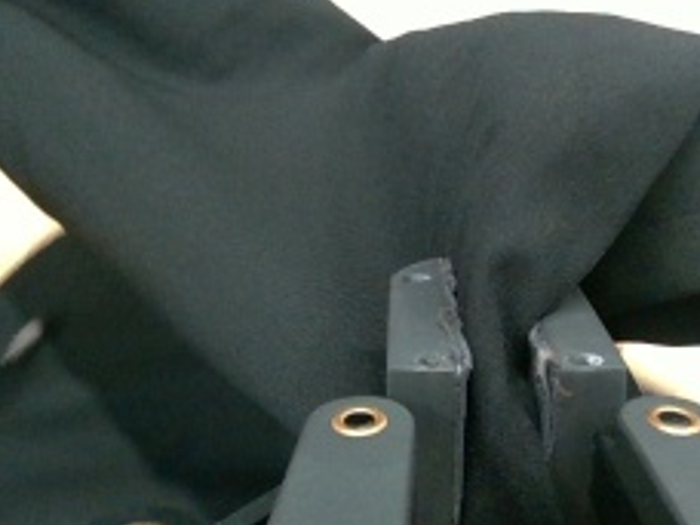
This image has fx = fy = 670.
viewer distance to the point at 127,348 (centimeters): 25.7
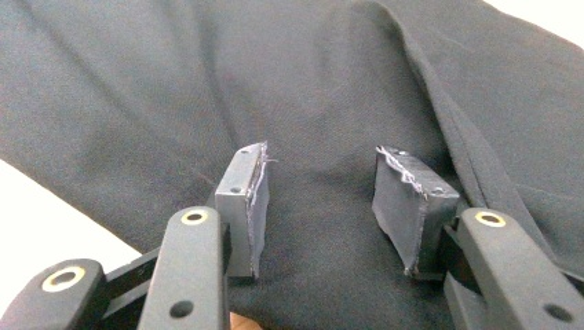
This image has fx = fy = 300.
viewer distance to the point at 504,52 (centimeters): 18.6
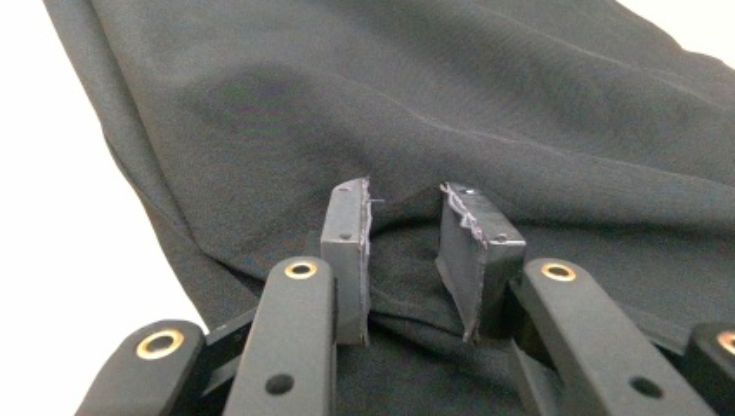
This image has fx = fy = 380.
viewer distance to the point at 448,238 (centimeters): 10.2
